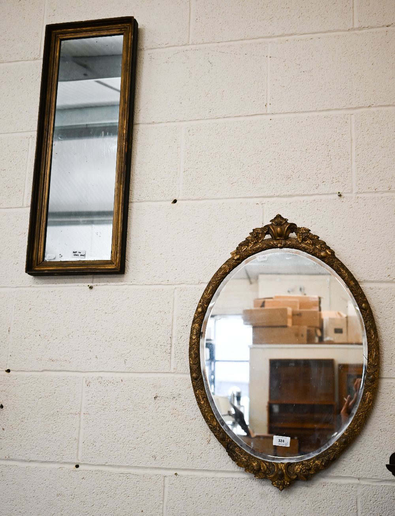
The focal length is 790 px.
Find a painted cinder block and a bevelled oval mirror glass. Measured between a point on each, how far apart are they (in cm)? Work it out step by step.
Painted cinder block: pixel (268, 158), depth ≈ 207.9 cm
Bevelled oval mirror glass: pixel (284, 355), depth ≈ 196.1 cm
Difference in the image plane ≈ 50.6 cm
Depth difference = 207.9 - 196.1 = 11.8 cm
Total distance = sqrt(difference in the image plane^2 + depth difference^2) = sqrt(50.6^2 + 11.8^2) = 52.0 cm
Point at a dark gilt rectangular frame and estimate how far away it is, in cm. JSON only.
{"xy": [46, 146], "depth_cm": 218.2}
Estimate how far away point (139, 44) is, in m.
2.214
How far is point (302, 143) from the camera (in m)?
2.070
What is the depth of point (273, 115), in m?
2.098
